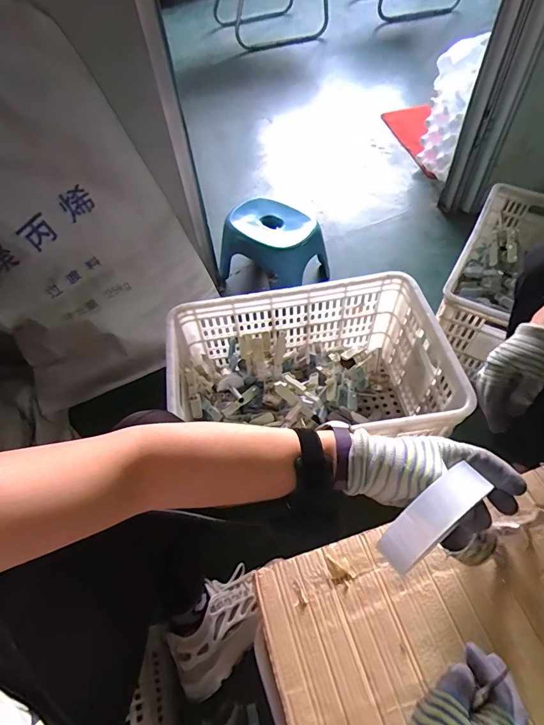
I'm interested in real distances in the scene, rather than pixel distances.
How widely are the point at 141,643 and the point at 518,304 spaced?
0.760 m

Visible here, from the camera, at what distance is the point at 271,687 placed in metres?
0.487

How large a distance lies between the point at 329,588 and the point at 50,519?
398mm

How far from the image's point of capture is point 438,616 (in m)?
0.509

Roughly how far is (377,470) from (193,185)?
814 mm

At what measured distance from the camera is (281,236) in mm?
1185

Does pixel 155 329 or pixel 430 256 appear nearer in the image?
pixel 155 329

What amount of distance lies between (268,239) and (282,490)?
0.933m

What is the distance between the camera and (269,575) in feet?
1.760

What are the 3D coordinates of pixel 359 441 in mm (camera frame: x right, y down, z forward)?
(82, 75, 383)

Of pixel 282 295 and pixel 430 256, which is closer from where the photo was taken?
pixel 282 295

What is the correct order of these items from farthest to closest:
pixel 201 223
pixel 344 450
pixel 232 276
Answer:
1. pixel 232 276
2. pixel 201 223
3. pixel 344 450

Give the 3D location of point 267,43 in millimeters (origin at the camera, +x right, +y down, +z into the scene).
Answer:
(-21, -1607, 2039)

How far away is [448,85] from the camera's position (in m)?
1.252

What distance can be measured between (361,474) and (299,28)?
2.643 metres

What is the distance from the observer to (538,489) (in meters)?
0.583

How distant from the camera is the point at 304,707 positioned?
466 mm

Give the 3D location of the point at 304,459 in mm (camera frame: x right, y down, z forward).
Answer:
(30, 88, 371)

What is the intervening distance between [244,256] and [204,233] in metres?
0.171

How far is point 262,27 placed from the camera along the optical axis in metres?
2.046

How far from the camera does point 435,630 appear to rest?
0.502 m

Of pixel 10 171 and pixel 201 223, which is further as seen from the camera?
pixel 201 223

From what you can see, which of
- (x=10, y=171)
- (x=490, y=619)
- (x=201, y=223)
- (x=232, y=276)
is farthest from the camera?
(x=232, y=276)
